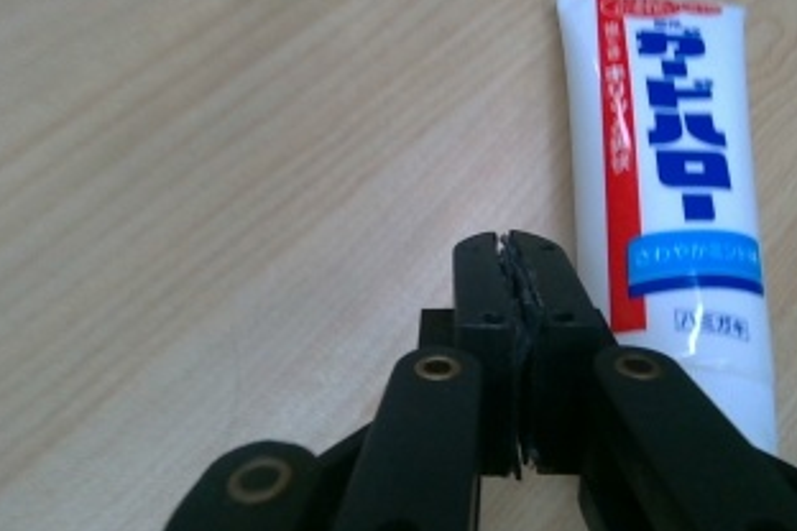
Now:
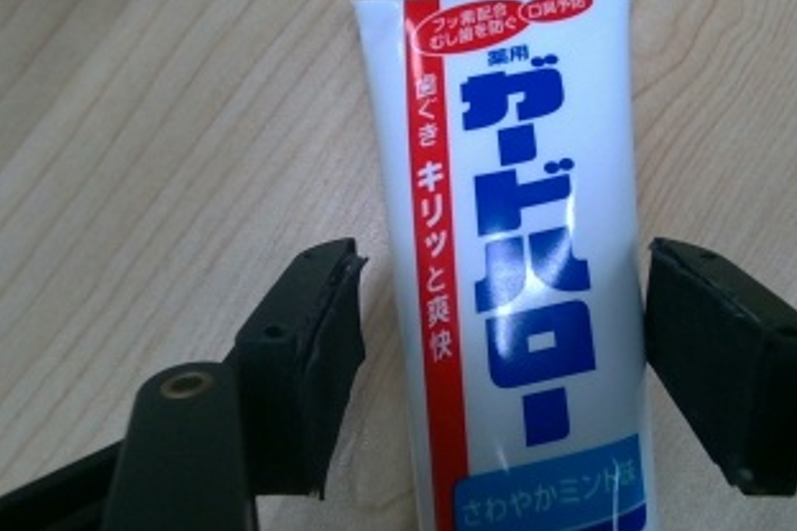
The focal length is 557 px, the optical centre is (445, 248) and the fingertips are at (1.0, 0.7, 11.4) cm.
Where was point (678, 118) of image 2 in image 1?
[769, 107]
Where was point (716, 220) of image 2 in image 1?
out of view
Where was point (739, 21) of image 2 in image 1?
out of view
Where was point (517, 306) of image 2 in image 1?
[677, 147]
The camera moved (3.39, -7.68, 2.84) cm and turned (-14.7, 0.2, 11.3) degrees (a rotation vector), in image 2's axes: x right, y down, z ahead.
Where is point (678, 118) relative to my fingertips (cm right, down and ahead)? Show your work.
In image 1: (769, 107)
Lens distortion: small
With the camera's turn undone = (769, 107) rotated by (14.7, -0.2, -11.3) degrees = (753, -130)
Disparity in y = -130 - 118 = -248 px
Pixels from centre = -130 - 248 = -378 px
Depth = (focal length * move down - pixels from centre * move ahead) / disparity = (557 * (-7.68) - (-378) * 2.84) / (-248) = (-4277.76 - (-1073.52)) / (-248) = -3204.24 / (-248) = 12.9 cm
Right of the camera = (x - centre x) * depth / focal length = (678 - 445) * 12.9 / 557 = 5.4 cm
Down from the camera = (y - centre y) * depth / focal length = (118 - 248) * 12.9 / 557 = -3.0 cm
From the fingertips = (right, down, depth) - fingertips = (5.4, -3.0, 12.9) - (1.0, 0.7, 11.4) = (4.4, -3.7, 1.5) cm
Between the fingers? no
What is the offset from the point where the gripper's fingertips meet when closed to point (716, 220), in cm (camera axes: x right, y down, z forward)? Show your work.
In image 1: out of view, so can't triangulate
Estimated depth ≈ 12.4 cm
Right of the camera = (x - centre x) * depth / focal length = (716 - 445) * 12.4 / 557 = 6.0 cm
Down from the camera = (y - centre y) * depth / focal length = (220 - 248) * 12.4 / 557 = -0.6 cm
From the fingertips = (right, down, depth) - fingertips = (6.0, -0.6, 12.4) - (1.0, 0.7, 11.4) = (5.0, -1.3, 1.0) cm
Between the fingers? no
